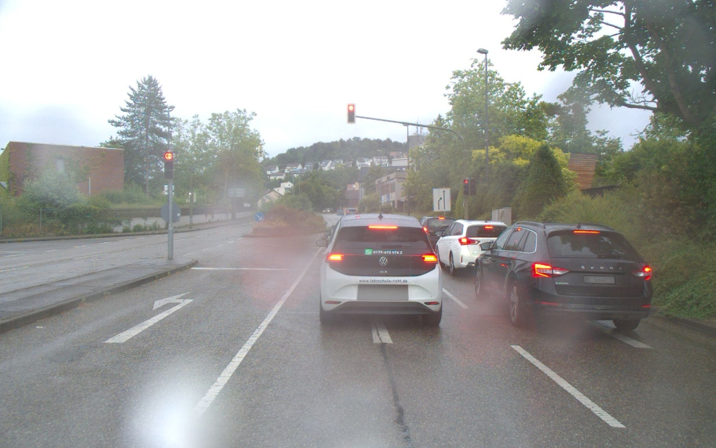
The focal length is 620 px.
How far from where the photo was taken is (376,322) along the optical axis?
27.4 ft

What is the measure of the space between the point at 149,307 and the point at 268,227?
28.2m

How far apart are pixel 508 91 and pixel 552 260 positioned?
53.9 metres

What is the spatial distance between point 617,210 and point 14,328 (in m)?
20.6

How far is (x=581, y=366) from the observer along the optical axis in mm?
7887

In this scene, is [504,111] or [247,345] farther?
[504,111]

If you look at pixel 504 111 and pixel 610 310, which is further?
pixel 504 111

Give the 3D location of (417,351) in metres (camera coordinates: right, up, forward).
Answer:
(0.80, -1.64, 8.27)

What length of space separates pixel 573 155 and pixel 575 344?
195 ft

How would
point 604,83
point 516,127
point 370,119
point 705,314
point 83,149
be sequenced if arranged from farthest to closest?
point 83,149
point 516,127
point 370,119
point 604,83
point 705,314

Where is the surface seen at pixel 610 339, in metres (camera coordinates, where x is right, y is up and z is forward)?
(3.19, -1.40, 7.74)

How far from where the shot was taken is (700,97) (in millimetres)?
13356

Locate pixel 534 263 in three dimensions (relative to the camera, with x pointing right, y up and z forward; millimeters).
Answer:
(2374, -504, 8268)

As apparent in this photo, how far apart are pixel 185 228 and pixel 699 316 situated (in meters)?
50.9

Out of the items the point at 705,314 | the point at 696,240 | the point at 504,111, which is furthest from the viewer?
the point at 504,111

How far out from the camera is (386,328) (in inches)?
330

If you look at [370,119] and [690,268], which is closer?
[690,268]

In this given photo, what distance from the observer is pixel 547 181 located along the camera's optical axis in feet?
92.4

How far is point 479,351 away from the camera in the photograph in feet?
24.3

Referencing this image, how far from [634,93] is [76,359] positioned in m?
16.6

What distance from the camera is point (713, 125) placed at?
38.3 feet

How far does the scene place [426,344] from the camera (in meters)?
7.99

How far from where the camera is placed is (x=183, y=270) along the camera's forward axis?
16533mm
